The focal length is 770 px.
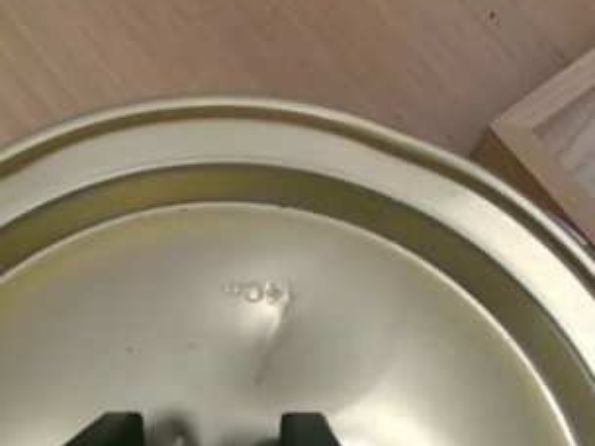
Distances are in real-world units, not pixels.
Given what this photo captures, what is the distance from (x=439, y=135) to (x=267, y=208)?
0.314 feet

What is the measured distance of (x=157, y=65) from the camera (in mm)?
232

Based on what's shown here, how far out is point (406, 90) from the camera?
0.23 metres

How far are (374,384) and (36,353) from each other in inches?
2.44

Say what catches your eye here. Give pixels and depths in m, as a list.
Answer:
- lid (323, 341): 0.138 m

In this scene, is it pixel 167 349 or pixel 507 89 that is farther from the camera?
pixel 507 89

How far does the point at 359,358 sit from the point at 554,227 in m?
0.04

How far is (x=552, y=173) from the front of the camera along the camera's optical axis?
0.642 ft

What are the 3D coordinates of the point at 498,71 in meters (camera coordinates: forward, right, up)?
(0.230, 0.060, 0.045)

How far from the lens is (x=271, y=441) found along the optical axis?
134mm

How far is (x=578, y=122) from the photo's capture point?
8.48 inches

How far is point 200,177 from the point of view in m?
0.14

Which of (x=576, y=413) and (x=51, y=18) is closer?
(x=576, y=413)

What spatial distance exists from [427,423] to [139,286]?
5.8 cm

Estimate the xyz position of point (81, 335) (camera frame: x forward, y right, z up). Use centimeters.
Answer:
(14.0, -4.0, -2.1)

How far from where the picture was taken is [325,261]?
0.14 metres

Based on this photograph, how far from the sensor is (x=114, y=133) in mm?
142
